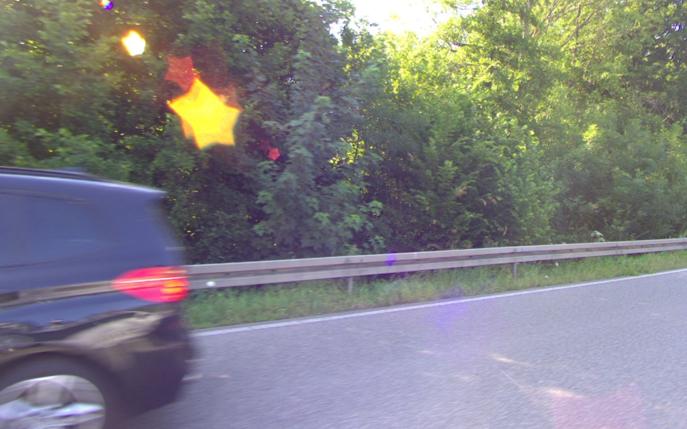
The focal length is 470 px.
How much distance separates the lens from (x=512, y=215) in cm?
1146

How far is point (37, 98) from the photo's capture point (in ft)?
23.0

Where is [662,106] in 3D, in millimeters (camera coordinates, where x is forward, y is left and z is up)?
(30579, -20350, 6645)

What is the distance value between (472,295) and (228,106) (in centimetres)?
548

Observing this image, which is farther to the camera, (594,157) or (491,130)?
(594,157)

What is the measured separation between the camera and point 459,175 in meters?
10.8

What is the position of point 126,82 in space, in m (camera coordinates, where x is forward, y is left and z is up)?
(9.26, 4.33, 2.53)

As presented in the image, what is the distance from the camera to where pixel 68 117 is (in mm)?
7861

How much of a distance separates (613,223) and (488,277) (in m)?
8.41

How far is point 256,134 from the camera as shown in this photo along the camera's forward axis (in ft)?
36.6

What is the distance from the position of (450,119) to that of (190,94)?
5.68 metres

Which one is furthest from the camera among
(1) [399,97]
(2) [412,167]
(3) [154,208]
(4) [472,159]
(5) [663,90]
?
(5) [663,90]

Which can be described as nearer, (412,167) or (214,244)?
(214,244)

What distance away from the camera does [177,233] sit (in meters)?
2.86

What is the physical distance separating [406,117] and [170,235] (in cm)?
878

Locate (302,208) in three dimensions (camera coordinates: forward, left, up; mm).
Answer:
(8566, 753, 112)

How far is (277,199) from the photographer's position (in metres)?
8.43

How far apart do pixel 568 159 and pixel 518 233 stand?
6093mm

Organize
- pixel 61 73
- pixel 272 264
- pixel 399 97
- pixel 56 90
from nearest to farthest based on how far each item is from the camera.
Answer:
pixel 272 264 → pixel 61 73 → pixel 56 90 → pixel 399 97

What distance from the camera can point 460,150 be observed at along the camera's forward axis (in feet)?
37.9

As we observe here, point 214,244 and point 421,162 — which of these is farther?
point 421,162

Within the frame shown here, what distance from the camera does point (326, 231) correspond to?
28.3 ft

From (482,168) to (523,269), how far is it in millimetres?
3056
